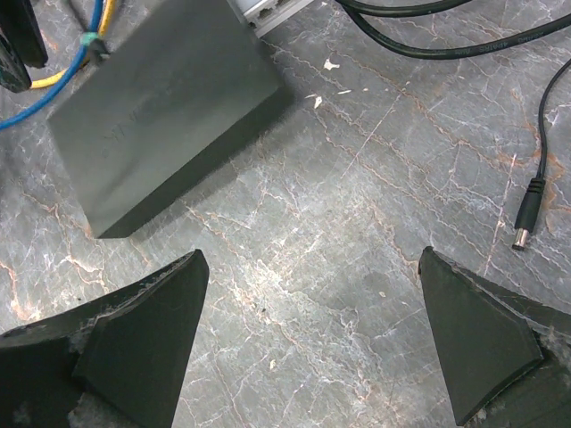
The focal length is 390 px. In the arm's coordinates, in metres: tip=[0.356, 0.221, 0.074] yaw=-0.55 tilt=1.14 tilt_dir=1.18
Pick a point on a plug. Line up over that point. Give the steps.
Plug: at (527, 216)
Spot straight below the gripper: (354, 271)
Offset right in the image ≈ 0.086 m
Offset up in the image ≈ 0.023 m
Image right, in the arm's axes = (cos(yaw), sin(yaw)) = (cos(-0.55), sin(-0.55)) = (0.853, -0.523)
Image up, in the arm's axes = (-sin(yaw), cos(yaw)) = (0.523, 0.853)
Move = offset right * image right + offset up * image up = 0.086 * (0.853, -0.523) + 0.023 * (0.523, 0.853) = (0.085, -0.025) m
Goal = tip + move = (0.356, 0.221) + (0.085, -0.025) = (0.441, 0.196) m
Distance to move = sqrt(0.085^2 + (-0.025)^2) = 0.089 m
Lined up already (within 0.02 m)? 0.089 >= 0.02, so no
